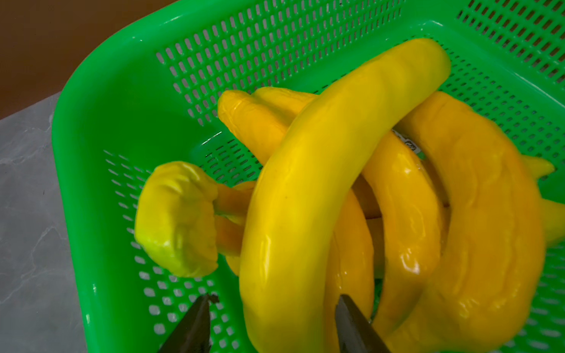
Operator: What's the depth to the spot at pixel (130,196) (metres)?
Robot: 0.138
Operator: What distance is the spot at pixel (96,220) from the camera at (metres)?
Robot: 0.111
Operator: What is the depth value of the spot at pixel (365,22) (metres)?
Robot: 0.256
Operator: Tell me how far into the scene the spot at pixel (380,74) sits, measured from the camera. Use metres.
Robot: 0.124
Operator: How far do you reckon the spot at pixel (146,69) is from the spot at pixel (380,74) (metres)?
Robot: 0.155
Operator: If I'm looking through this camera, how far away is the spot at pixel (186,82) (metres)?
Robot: 0.199
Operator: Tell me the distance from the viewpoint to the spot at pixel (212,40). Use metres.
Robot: 0.190
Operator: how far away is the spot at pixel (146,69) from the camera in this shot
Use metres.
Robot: 0.176
